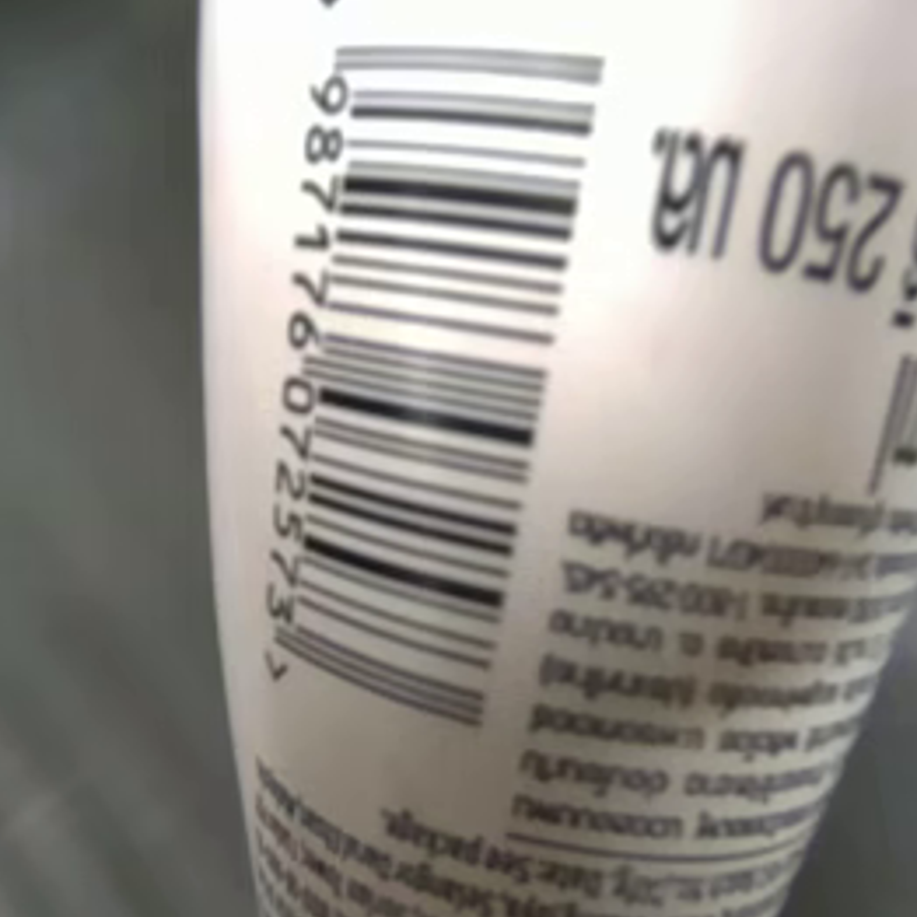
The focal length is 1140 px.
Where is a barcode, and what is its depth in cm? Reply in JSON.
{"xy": [470, 117], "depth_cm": 5.4}
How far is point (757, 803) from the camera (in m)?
0.060
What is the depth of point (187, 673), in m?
0.113
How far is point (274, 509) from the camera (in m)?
0.066
